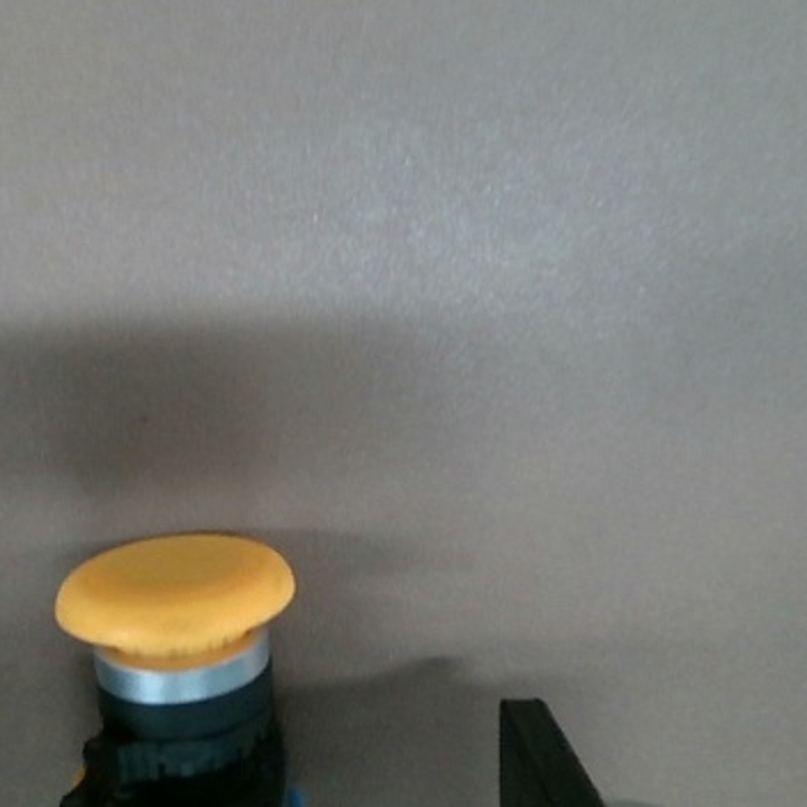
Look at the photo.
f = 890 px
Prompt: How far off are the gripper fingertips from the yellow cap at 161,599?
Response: Around 3.8 cm to the yellow cap at 161,599.

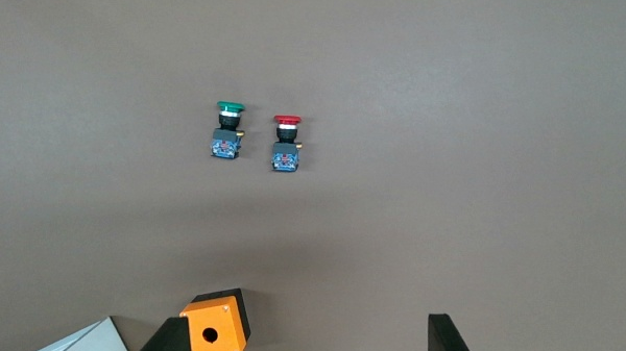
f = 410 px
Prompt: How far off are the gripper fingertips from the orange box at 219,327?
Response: Around 44.5 cm to the orange box at 219,327.

